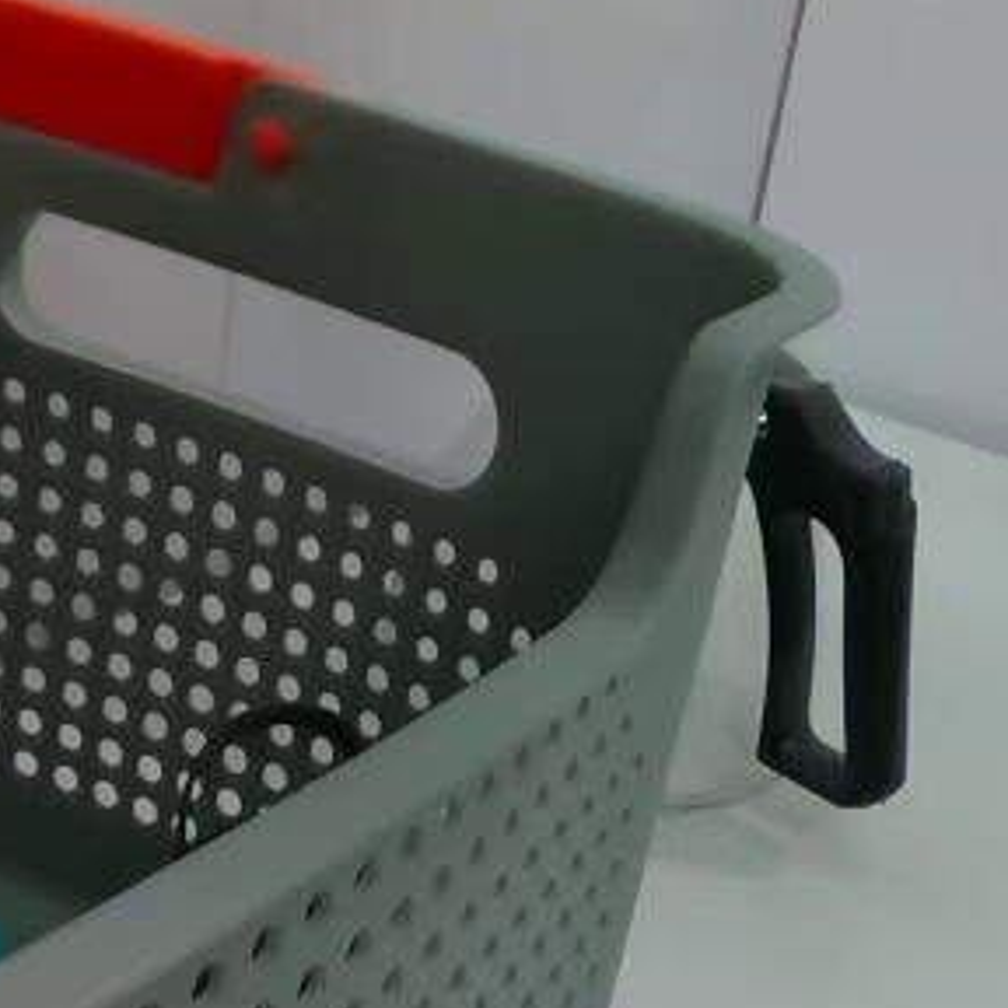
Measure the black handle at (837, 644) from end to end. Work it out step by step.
True size ≈ 11.1 cm
Opposite edges: (828, 385), (844, 805)
Size in the image = sqrt((844 - 828)^2 + (805 - 385)^2) = 420 px
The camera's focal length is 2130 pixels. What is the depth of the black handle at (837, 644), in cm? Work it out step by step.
Distance = focal length * true size / size in the image = 2130 * 11.1 / 420 = 56.3 cm
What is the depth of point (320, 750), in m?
0.434
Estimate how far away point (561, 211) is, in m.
0.372
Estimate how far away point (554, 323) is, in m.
0.378
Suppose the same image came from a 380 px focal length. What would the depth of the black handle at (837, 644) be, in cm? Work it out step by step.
Distance = focal length * true size / size in the image = 380 * 11.1 / 420 = 10.0 cm
